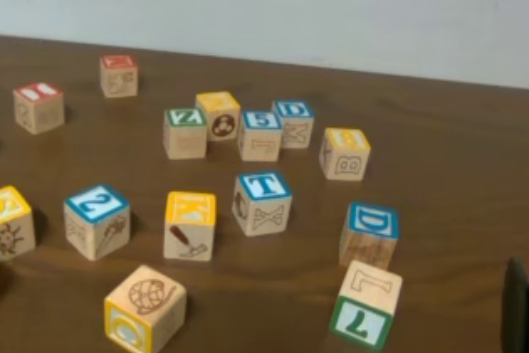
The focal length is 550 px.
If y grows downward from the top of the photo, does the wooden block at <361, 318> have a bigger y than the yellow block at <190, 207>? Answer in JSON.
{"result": "yes"}
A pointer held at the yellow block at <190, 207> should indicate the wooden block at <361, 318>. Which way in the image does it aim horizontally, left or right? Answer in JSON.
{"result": "right"}
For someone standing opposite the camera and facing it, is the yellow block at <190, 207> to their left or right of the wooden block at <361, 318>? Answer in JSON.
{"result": "right"}
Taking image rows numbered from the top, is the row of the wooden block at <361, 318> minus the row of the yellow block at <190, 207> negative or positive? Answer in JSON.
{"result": "positive"}
